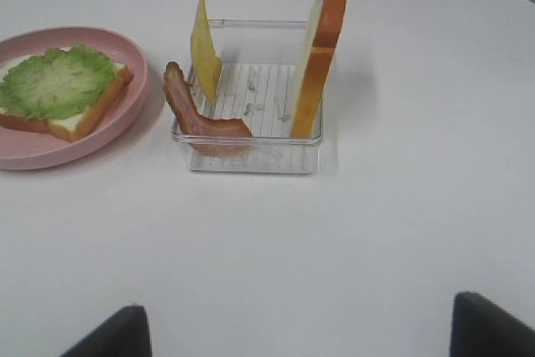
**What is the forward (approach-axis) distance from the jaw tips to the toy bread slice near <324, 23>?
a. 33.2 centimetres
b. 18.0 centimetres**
a. 33.2 centimetres

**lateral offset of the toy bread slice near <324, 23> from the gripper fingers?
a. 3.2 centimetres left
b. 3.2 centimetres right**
b. 3.2 centimetres right

